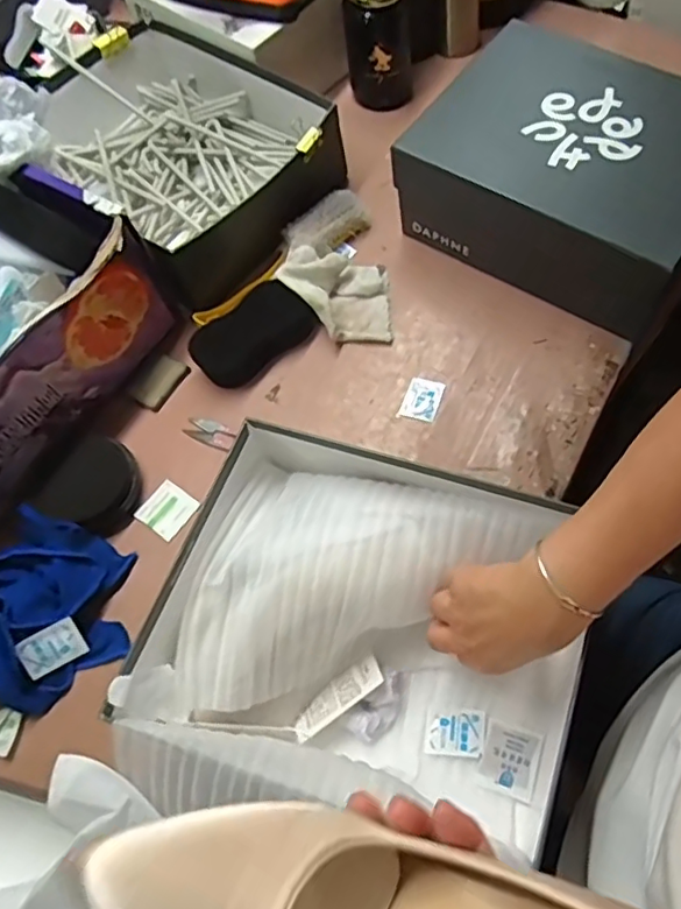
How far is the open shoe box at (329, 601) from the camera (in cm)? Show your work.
Edges: (107, 687), (554, 790)
Physical size ~ 35.3 cm
Size in pixels = sqrt((554 - 107)**2 + (790 - 687)**2) = 459 px
Focal length ~ 650 px
Distance = focal length * physical size / size in pixels = 650 * 35.3 / 459 = 50.0 cm
